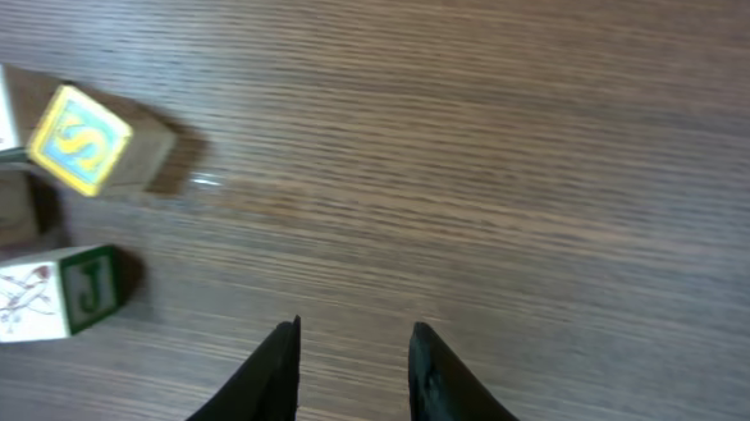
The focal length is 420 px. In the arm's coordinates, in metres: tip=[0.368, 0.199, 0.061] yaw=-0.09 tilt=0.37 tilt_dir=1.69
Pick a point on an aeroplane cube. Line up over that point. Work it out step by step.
Aeroplane cube: pixel (1, 94)
Going straight down, the gripper lands at: (369, 265)
Gap right in the picture ≈ -0.128 m
Gap up in the picture ≈ 0.065 m
Picture right, in the arm's axes = (cos(yaw), sin(yaw)) = (cos(-0.09), sin(-0.09)) = (0.996, -0.090)
Picture up, in the arm's axes = (-sin(yaw), cos(yaw)) = (0.090, 0.996)
Move = gap right · picture right + gap up · picture up = -0.128 · (0.996, -0.090) + 0.065 · (0.090, 0.996) = (-0.122, 0.076) m
Goal = tip + move = (0.368, 0.199) + (-0.122, 0.076) = (0.246, 0.275) m
Distance to move = √((-0.122)² + 0.076²) = 0.144 m
Lined up to begin with (within 0.02 m)? 0.144 ≥ 0.02, so no
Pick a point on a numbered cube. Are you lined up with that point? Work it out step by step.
Numbered cube: pixel (49, 291)
Going straight down, the gripper lands at: (369, 265)
Gap right in the picture ≈ -0.115 m
Gap up in the picture ≈ -0.006 m
Picture right, in the arm's axes = (cos(yaw), sin(yaw)) = (cos(-0.09), sin(-0.09)) = (0.996, -0.090)
Picture up, in the arm's axes = (-sin(yaw), cos(yaw)) = (0.090, 0.996)
Move = gap right · picture right + gap up · picture up = -0.115 · (0.996, -0.090) + (-0.006) · (0.090, 0.996) = (-0.115, 0.004) m
Goal = tip + move = (0.368, 0.199) + (-0.115, 0.004) = (0.253, 0.203) m
Distance to move = √((-0.115)² + 0.004²) = 0.115 m
Lined up (within 0.02 m)? 0.115 ≥ 0.02, so no
